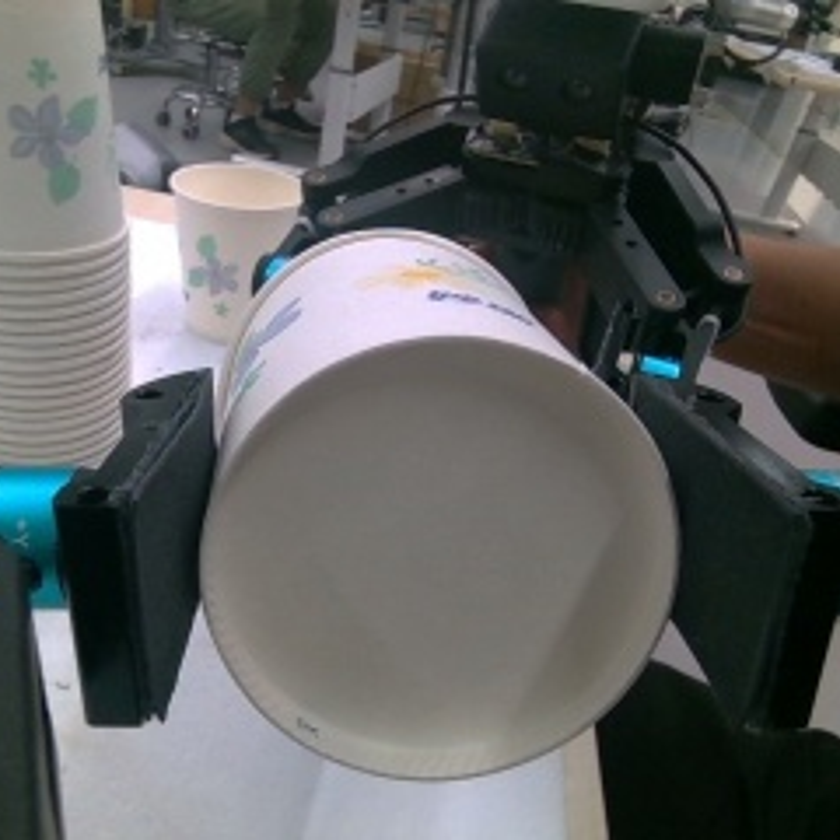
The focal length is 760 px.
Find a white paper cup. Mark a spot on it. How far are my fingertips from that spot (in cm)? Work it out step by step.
Where the fingertips would meet: pixel (418, 469), depth ≈ 11.4 cm
White paper cup: pixel (439, 551), depth ≈ 9.0 cm
Ahead = object depth - fingertip depth = 9.0 - 11.4 = -2.4 cm
Right of the fingertips ≈ 0.0 cm
Down from the fingertips ≈ 0.8 cm
Straight-line distance = sqrt(ahead^2 + right^2 + down^2) = sqrt((-2.4)^2 + 0.0^2 + 0.8^2) = 2.5 cm
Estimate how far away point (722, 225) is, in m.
0.201
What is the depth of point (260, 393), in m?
0.091
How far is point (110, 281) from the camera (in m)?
0.284
